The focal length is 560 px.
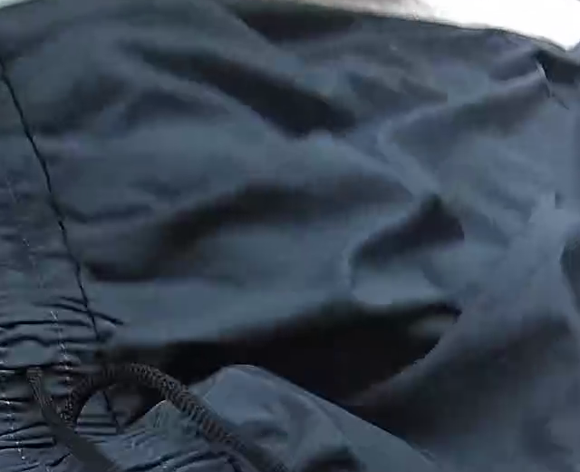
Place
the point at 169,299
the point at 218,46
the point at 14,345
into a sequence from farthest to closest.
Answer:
the point at 218,46 → the point at 169,299 → the point at 14,345

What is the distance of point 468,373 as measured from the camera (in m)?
0.170

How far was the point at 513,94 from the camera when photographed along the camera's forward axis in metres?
0.304

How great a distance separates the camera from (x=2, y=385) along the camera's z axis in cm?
10.2

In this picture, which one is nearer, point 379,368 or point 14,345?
point 14,345

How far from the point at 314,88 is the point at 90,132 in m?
0.102

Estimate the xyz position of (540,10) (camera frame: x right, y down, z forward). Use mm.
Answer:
(296, -273, 565)

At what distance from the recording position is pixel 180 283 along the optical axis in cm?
15.6

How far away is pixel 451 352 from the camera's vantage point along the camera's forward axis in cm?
17.0

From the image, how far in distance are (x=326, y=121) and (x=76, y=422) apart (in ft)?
0.568

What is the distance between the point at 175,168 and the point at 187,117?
0.032 meters

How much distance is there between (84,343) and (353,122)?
166 mm

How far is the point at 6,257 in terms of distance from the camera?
0.413ft

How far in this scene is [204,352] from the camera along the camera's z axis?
14.1 cm

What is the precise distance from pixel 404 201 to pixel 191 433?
0.128 meters

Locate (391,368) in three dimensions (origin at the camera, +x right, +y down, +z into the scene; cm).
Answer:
(3.2, 4.0, 16.8)

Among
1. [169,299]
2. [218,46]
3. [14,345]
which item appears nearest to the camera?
[14,345]

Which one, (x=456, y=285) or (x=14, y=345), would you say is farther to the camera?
(x=456, y=285)

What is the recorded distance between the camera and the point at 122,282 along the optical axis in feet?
0.488

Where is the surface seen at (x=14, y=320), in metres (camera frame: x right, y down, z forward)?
(-0.061, 0.017, 0.112)

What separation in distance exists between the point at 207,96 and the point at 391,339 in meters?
0.113

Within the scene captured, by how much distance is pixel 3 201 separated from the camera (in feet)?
0.450

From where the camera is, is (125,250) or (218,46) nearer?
(125,250)
